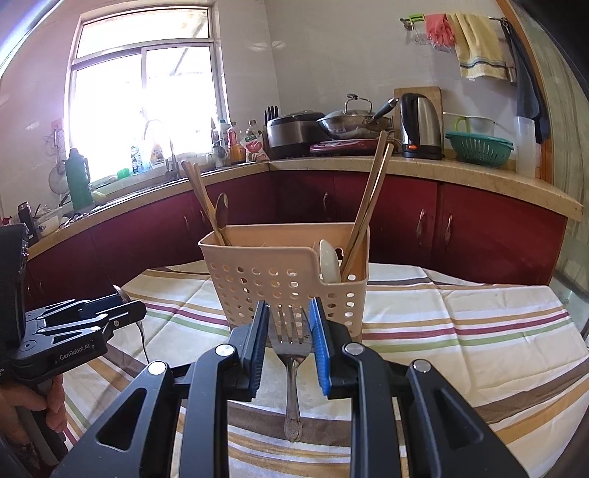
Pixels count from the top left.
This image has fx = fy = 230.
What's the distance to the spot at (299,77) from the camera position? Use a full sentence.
The camera sees the spot at (299,77) at a depth of 1267 millimetres.

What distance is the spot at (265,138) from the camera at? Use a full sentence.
The spot at (265,138) has a depth from the camera of 1218 millimetres.

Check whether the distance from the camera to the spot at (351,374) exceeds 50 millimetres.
Yes.

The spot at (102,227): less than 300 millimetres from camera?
No.

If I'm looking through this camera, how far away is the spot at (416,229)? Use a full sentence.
Relative to the camera, the spot at (416,229) sits at a depth of 526 millimetres.

